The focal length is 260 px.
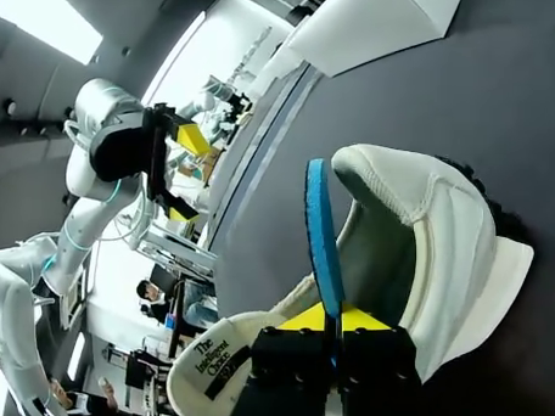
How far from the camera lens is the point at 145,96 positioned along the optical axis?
3.848m

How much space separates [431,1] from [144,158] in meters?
0.453

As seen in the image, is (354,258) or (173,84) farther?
(173,84)

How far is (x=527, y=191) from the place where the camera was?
4.26 inches

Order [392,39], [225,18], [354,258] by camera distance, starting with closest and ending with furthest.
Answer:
[354,258], [392,39], [225,18]

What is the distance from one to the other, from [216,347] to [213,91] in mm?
1498

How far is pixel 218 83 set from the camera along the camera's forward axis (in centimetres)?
134.5

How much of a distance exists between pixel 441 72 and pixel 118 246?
17.845 feet

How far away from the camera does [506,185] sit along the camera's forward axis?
0.125 meters

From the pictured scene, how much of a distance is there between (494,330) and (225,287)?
0.627 m

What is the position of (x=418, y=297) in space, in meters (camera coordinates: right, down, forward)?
(0.051, 0.034, 0.080)

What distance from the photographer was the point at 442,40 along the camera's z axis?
24.6 cm

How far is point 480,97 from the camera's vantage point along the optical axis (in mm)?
168

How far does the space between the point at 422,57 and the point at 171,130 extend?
0.346 m

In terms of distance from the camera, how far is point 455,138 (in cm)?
18.4

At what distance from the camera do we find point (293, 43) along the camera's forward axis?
0.504 metres

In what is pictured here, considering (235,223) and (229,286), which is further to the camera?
(235,223)

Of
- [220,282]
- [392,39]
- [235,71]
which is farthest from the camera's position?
[235,71]

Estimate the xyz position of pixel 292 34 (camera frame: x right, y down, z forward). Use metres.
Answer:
(0.031, -0.934, 1.158)

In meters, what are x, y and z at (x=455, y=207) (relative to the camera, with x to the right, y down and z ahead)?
(0.075, 0.000, 0.090)

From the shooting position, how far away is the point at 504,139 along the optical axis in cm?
13.5

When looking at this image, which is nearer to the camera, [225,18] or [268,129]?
[268,129]

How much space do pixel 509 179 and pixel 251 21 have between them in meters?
5.086
